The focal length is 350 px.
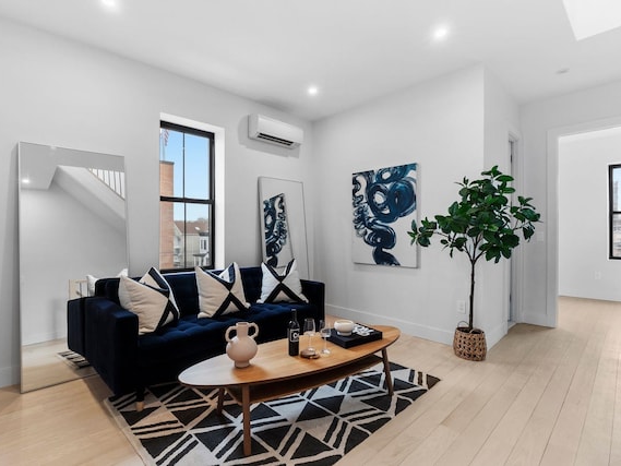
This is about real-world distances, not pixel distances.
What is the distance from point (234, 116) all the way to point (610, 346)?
15.2 ft

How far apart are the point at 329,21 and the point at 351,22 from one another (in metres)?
0.18

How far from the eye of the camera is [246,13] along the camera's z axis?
102 inches

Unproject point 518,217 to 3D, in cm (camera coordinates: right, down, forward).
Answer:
(193, -14, 330)

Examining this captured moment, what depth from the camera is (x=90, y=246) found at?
113 inches

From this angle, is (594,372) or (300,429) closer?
(300,429)

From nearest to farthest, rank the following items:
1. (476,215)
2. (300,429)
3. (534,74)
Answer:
(300,429) < (476,215) < (534,74)

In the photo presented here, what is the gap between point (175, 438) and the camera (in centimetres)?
197

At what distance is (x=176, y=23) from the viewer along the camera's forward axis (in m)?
2.69

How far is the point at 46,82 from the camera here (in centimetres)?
272

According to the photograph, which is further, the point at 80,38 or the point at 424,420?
the point at 80,38

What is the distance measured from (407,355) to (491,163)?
6.77 feet

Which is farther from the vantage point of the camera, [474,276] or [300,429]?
[474,276]

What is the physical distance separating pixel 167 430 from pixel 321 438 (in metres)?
0.91

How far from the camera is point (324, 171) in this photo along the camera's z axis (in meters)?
4.83

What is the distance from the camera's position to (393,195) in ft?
13.3

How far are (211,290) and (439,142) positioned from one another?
8.96ft

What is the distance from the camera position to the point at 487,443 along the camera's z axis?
77.8 inches

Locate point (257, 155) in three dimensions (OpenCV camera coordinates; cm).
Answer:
(-66, -95, 423)

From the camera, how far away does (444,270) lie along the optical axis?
12.0 feet

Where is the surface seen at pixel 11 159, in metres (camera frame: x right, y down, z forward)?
(-2.28, -0.56, 2.57)

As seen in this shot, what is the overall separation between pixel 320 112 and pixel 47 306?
12.1 ft

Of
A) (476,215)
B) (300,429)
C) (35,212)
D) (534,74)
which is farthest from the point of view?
(534,74)
